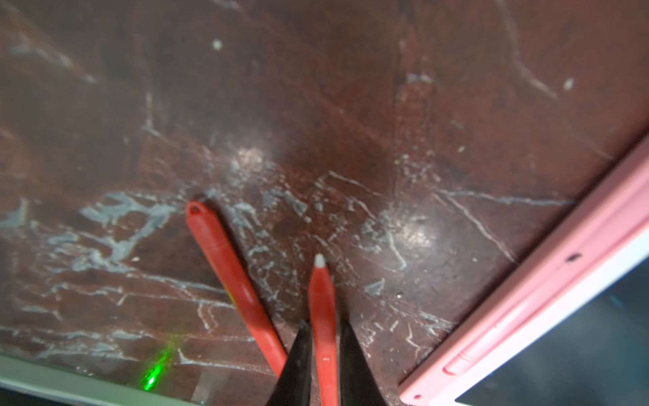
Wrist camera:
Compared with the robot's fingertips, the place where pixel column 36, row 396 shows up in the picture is lower.
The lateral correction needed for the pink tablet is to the right.
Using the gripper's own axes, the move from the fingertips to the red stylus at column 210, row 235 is 1in to the left, 2in up and 0in back.
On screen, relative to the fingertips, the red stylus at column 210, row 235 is higher.
